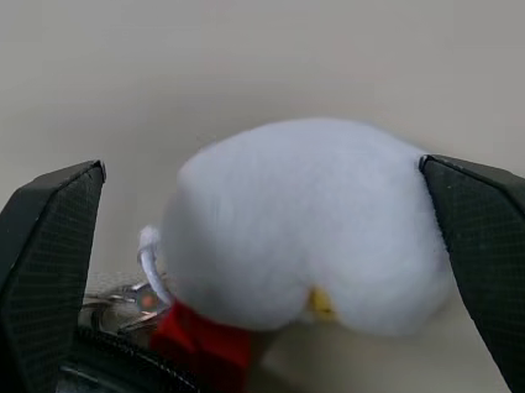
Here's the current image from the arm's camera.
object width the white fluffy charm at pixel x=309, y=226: 55mm
